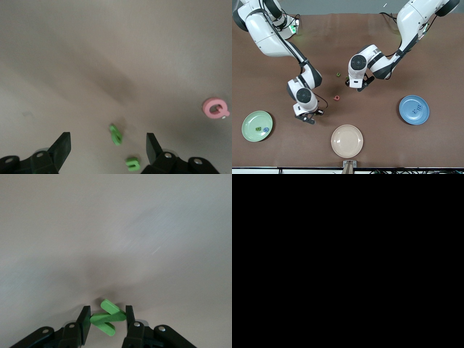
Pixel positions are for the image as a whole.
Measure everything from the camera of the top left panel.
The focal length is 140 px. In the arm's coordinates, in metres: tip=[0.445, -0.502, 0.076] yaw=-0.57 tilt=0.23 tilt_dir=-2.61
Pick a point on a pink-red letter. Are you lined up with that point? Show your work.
Pink-red letter: at (215, 108)
Where the gripper would land: (116, 110)
Offset right in the image: about 0.160 m
Offset up in the image: about 0.011 m
Image right, in the arm's axes = (cos(yaw), sin(yaw)) = (cos(-0.57), sin(-0.57)) = (0.842, -0.540)
Image up, in the arm's axes = (-sin(yaw), cos(yaw)) = (0.540, 0.842)
Move = offset right * image right + offset up * image up = 0.160 * (0.842, -0.540) + 0.011 * (0.540, 0.842) = (0.141, -0.077) m
Goal = tip + move = (0.445, -0.502) + (0.141, -0.077) = (0.586, -0.579) m
Distance to move = sqrt(0.141^2 + (-0.077)^2) = 0.161 m
Lined up (within 0.02 m)? 0.161 >= 0.02, so no
